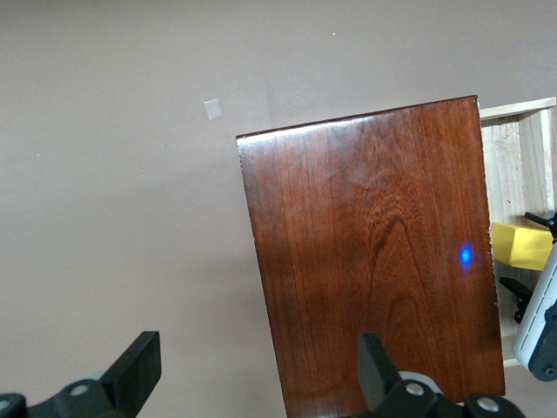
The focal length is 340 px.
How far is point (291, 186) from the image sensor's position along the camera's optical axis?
361 millimetres

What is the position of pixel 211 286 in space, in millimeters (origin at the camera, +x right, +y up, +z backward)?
(-122, -129, -594)

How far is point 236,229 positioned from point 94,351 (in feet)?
1.15

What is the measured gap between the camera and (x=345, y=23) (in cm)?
53.1

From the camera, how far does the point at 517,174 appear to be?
0.44 m

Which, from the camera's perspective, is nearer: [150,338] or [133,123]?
[150,338]

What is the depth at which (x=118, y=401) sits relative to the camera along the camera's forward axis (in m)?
0.12

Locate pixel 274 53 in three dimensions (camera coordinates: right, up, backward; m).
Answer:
(-0.011, 0.256, -0.539)

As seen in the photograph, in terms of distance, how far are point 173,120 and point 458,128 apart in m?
0.42

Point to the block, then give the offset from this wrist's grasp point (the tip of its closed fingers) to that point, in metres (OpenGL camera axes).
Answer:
(520, 246), offset (0.298, 0.021, -0.238)

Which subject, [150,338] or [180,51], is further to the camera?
[180,51]

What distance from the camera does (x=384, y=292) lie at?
1.224 feet

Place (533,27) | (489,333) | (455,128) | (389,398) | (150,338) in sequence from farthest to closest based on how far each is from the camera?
(533,27), (489,333), (455,128), (150,338), (389,398)

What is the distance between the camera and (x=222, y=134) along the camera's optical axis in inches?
22.00

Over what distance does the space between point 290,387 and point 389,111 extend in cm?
32.7

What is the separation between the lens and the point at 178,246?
58.6cm

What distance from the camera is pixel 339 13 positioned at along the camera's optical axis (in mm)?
529

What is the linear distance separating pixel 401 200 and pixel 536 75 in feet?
1.27
